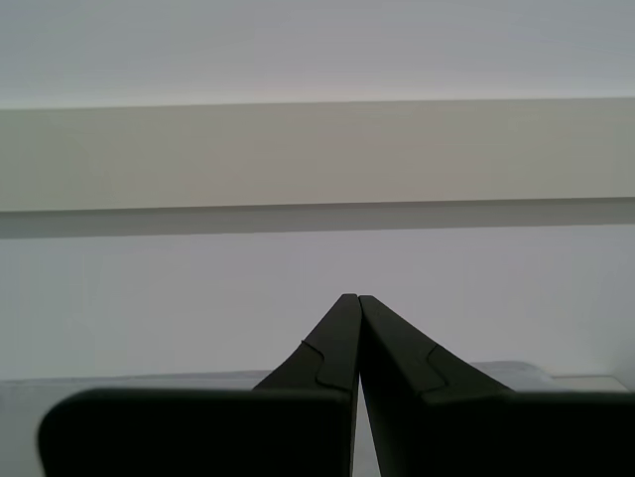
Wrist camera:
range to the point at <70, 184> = 46 cm
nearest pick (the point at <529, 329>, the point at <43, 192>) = The point at <43, 192>
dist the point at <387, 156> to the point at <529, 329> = 35 cm
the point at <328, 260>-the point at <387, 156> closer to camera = The point at <387, 156>
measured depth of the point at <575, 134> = 44 cm
